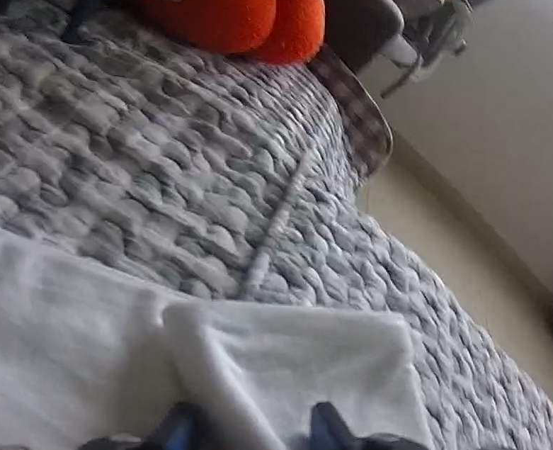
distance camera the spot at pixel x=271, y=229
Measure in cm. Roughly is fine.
Somewhere near 29 centimetres.
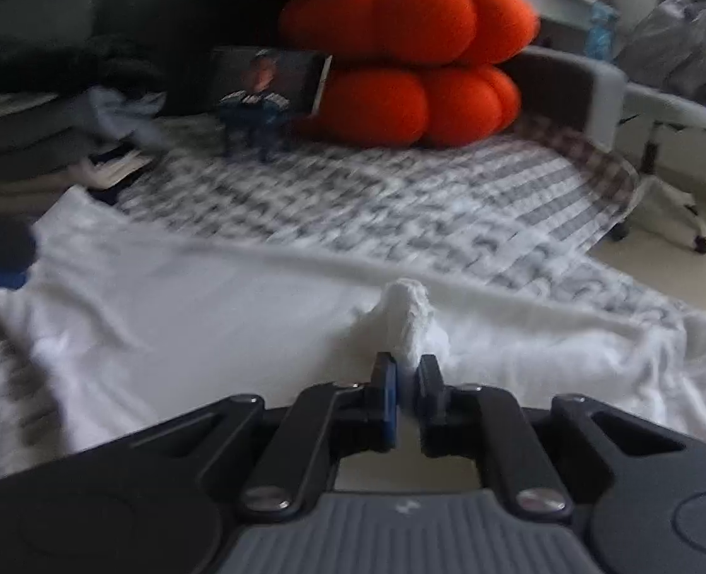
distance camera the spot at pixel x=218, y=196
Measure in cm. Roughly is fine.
Somewhere near 43 centimetres.
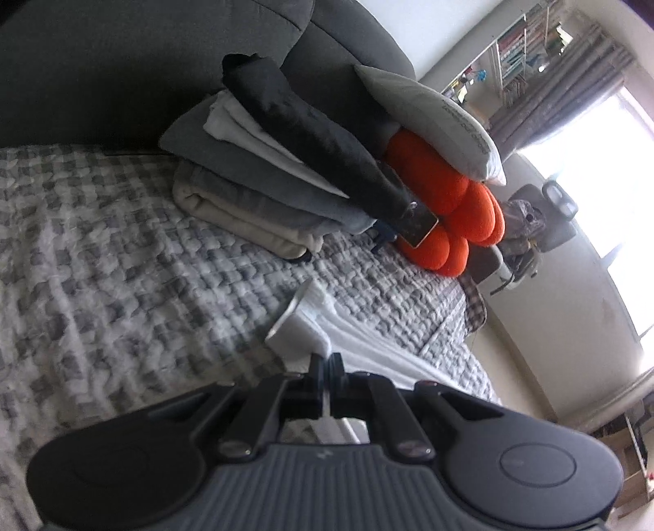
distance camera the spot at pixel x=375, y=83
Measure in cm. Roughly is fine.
Somewhere near 55 centimetres.
